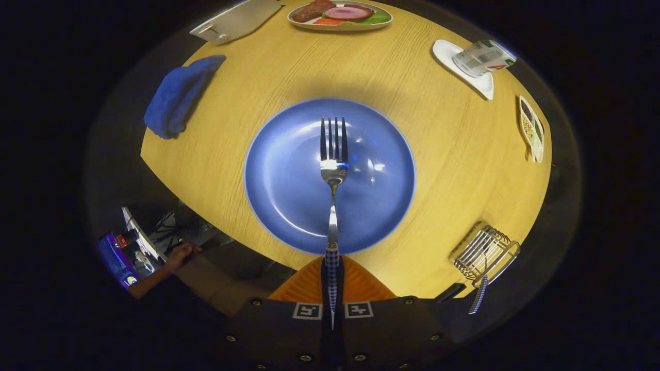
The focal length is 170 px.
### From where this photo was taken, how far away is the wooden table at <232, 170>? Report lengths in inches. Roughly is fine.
9 in.

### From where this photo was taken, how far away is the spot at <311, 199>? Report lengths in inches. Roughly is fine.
8 in.

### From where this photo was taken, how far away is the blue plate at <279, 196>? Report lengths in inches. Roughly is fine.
8 in.

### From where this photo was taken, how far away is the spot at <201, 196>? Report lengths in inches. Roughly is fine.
9 in.

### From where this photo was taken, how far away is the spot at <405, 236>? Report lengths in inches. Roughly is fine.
9 in.

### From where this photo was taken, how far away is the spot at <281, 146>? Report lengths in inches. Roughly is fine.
8 in.

